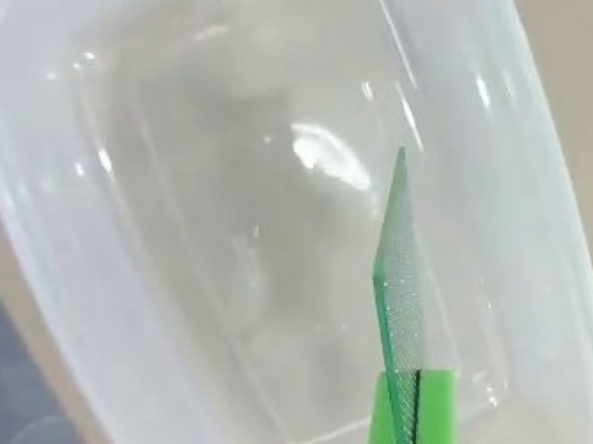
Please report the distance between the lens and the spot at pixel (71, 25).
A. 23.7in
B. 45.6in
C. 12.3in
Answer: C
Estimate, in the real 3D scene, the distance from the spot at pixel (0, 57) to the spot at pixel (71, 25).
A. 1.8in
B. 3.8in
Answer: A
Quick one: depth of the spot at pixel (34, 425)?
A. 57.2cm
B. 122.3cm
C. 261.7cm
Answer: B
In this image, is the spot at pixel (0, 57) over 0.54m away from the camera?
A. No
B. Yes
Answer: A
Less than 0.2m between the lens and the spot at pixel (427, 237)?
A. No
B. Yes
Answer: A
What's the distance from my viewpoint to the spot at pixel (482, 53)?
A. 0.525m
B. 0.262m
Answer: B
